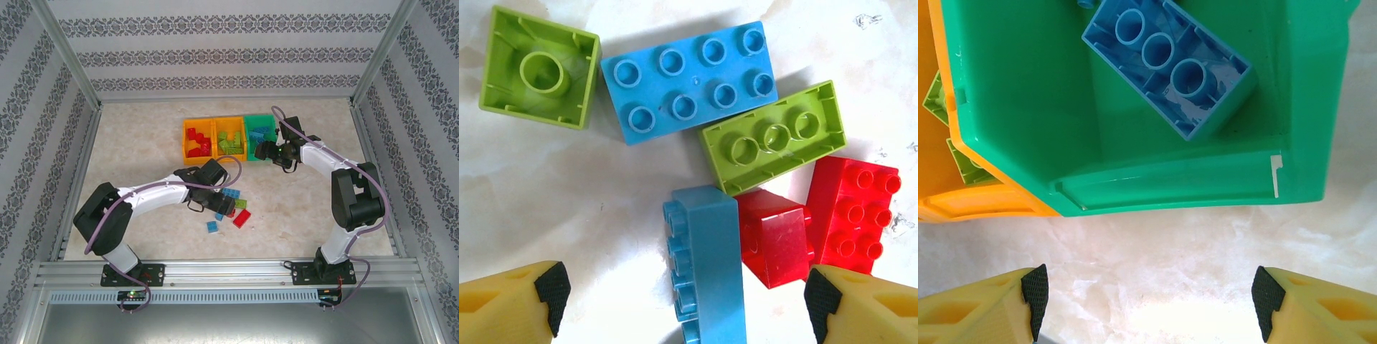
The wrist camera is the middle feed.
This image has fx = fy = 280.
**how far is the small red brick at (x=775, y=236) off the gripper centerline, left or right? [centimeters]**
Right: 3.5 centimeters

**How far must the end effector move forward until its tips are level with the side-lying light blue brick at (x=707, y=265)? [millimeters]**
About 10 millimeters

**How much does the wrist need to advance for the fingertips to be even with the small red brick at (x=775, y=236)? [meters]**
About 0.019 meters

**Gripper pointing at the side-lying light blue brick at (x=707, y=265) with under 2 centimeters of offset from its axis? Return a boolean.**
True

